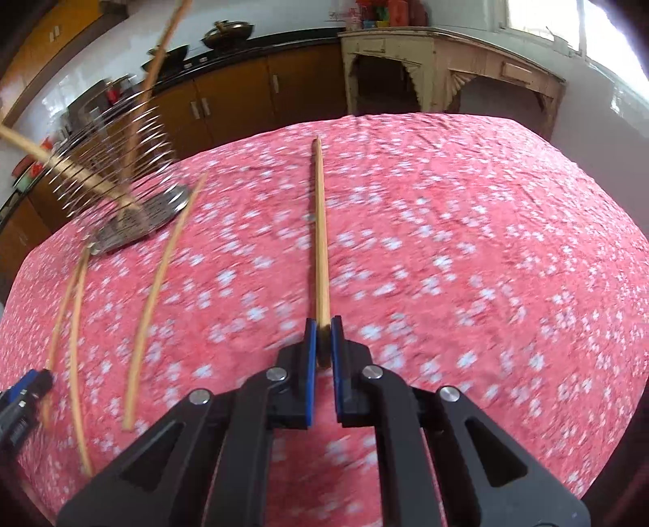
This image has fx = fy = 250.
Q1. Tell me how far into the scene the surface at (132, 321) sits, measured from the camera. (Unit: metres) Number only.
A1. 0.139

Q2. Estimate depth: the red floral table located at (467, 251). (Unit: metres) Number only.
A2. 0.151

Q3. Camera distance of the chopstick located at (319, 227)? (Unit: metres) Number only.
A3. 0.170

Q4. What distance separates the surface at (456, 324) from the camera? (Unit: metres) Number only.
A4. 0.121

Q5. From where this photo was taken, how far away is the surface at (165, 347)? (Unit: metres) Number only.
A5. 0.126

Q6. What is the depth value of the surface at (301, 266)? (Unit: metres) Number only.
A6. 0.156

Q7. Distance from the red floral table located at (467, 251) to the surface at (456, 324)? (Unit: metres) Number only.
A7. 0.057

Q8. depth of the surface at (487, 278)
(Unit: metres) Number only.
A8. 0.136

